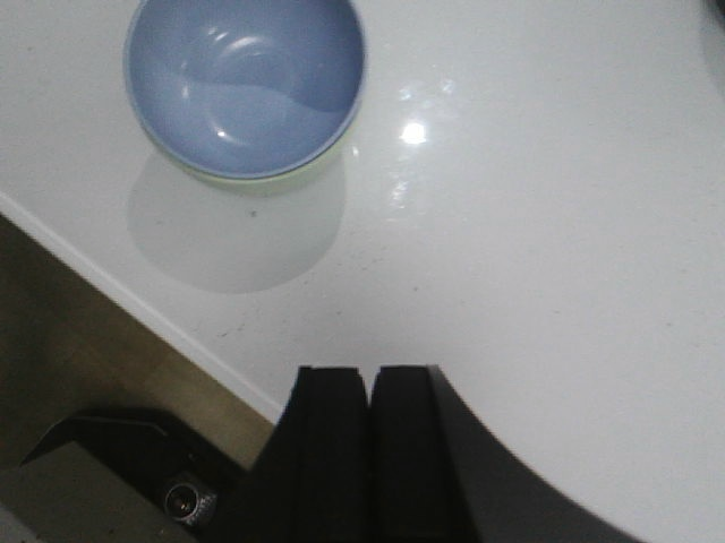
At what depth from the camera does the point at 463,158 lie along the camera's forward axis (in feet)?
1.334

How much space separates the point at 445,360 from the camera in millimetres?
352

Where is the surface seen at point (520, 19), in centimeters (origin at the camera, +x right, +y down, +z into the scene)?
(13.2, -19.5, 45.8)

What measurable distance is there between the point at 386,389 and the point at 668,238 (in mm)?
357

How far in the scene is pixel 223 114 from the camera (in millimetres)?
388

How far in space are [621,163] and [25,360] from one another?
1049 mm

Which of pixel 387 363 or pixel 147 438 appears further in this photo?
pixel 147 438

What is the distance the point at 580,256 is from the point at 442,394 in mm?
313

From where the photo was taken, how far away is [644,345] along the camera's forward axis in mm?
364

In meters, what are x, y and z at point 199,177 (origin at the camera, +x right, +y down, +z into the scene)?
(-0.090, -0.046, 0.318)

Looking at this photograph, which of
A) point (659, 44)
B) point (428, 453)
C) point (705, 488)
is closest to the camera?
point (428, 453)

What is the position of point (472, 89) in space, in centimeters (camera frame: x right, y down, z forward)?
(8.8, -12.9, 43.0)

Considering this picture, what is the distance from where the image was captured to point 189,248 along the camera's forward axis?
367mm

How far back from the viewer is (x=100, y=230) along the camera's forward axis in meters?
0.367

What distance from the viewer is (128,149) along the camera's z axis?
390mm

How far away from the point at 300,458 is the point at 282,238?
0.295m

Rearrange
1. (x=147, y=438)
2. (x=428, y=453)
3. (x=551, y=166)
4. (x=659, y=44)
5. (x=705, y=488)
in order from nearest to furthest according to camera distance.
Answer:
(x=428, y=453)
(x=705, y=488)
(x=551, y=166)
(x=659, y=44)
(x=147, y=438)

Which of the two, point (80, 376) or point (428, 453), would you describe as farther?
point (80, 376)

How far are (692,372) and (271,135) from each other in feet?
1.039

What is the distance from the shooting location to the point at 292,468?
0.083 meters

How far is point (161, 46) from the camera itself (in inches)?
13.57

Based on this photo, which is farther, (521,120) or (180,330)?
(521,120)

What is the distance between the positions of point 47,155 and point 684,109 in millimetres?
467
